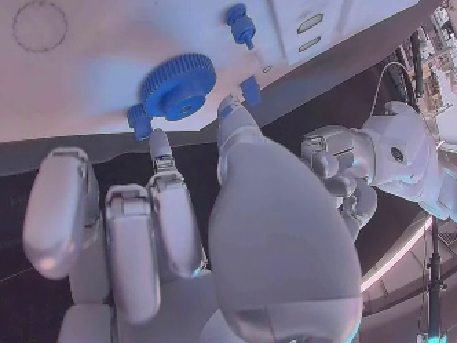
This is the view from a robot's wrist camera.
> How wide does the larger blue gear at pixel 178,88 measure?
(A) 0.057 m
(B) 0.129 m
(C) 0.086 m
A
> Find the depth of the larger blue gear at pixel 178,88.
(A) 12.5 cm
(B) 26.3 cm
A
